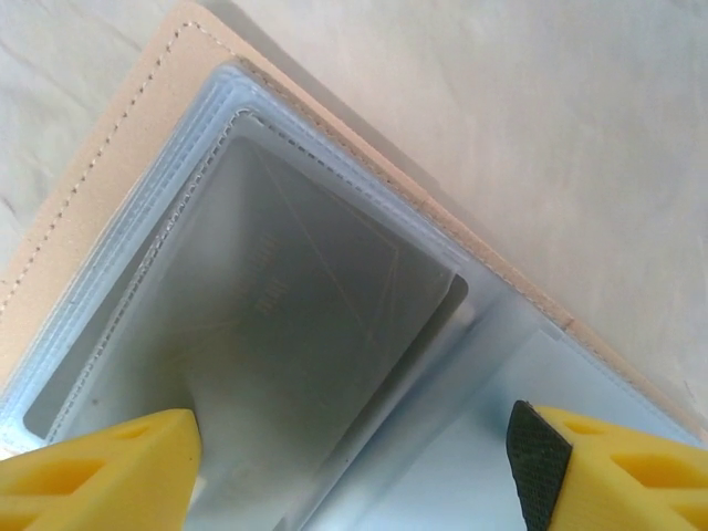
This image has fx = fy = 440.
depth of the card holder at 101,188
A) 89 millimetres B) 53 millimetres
A)
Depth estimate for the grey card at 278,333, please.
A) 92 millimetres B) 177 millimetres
A)
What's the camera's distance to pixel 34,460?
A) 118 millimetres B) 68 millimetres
B)
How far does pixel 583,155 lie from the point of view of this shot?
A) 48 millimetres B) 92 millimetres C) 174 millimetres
B)
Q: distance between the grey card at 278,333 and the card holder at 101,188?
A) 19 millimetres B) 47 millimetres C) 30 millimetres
B)
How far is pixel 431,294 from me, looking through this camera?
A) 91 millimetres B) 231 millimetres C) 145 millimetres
A)
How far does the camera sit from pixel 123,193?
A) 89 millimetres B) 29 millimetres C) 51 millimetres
A)
